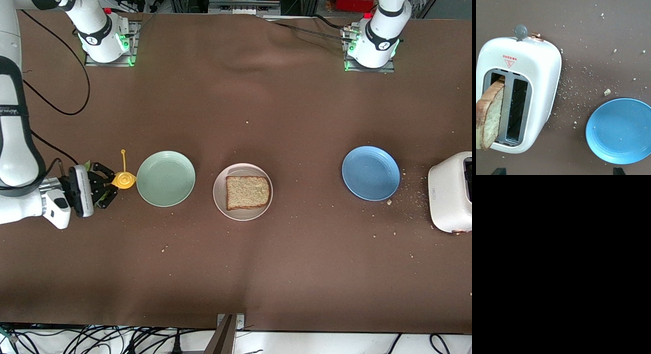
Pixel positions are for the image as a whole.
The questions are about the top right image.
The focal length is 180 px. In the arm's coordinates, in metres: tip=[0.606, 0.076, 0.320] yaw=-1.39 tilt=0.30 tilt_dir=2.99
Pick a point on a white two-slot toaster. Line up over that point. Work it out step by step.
White two-slot toaster: pixel (517, 101)
Going straight down, the gripper lands at: (579, 82)
Offset right in the image ≈ -0.117 m
Offset up in the image ≈ -0.007 m
Image right, in the arm's axes = (cos(yaw), sin(yaw)) = (cos(-1.39), sin(-1.39)) = (0.180, -0.984)
Image up, in the arm's axes = (-sin(yaw), cos(yaw)) = (0.984, 0.180)
Move = offset right · image right + offset up · image up = -0.117 · (0.180, -0.984) + (-0.007) · (0.984, 0.180) = (-0.028, 0.114) m
Target = tip + move = (0.606, 0.076) + (-0.028, 0.114) = (0.578, 0.190) m
Length of the move = √((-0.028)² + 0.114²) = 0.117 m
Lined up before moving (within 0.02 m)? 0.117 ≥ 0.02, so no
